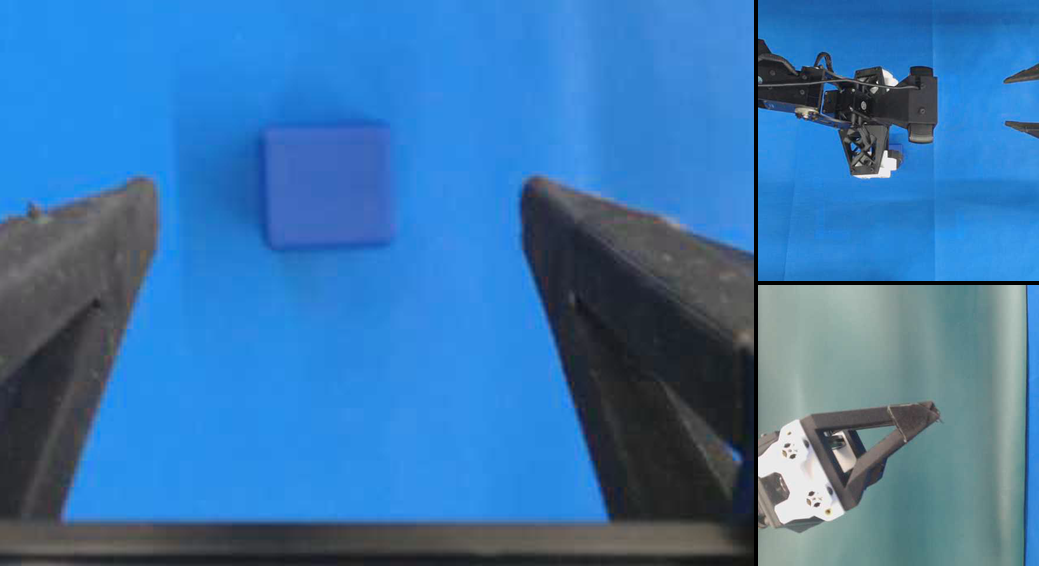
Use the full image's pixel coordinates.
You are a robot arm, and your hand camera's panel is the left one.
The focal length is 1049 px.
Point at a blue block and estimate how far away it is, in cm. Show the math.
Position in the image: (325, 187)
Edge pixels: (262, 189), (392, 184)
Size in pixels = √((392 - 262)² + (189 - 184)²) = 130 px
Actual size ≈ 3.8 cm
Distance from the camera = focal length · actual size / size in pixels = 1049 · 3.8 / 130 = 30.7 cm
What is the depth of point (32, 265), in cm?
12.2
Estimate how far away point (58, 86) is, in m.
0.342
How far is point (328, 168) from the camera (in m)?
0.309
